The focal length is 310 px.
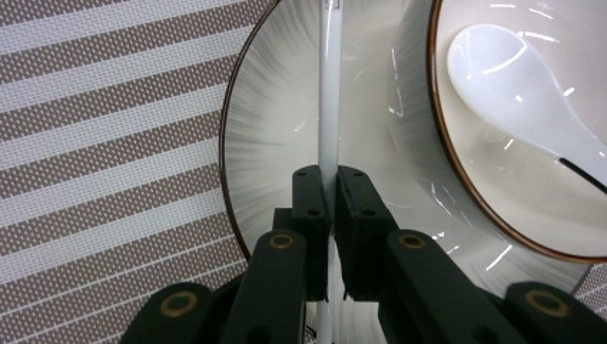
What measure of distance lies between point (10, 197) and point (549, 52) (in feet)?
0.771

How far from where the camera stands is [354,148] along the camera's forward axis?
149 mm

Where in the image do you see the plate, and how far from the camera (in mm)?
[272,144], 135 mm

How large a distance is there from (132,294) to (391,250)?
0.124 m

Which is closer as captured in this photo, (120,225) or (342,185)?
(342,185)

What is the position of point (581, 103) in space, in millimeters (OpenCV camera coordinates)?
(113, -28, 125)

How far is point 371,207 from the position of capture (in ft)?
0.262

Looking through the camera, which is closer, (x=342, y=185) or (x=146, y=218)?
(x=342, y=185)

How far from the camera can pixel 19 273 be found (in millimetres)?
130

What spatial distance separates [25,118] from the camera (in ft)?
0.422

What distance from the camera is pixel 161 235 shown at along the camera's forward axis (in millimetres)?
139

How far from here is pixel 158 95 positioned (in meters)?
0.137

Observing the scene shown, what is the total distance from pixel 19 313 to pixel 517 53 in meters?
0.236

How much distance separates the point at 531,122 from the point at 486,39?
40 mm

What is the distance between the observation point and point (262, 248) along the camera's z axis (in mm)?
68

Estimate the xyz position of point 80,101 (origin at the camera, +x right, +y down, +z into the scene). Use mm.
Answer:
(-95, -31, 132)

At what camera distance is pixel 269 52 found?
0.124 metres

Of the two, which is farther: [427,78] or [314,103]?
[314,103]
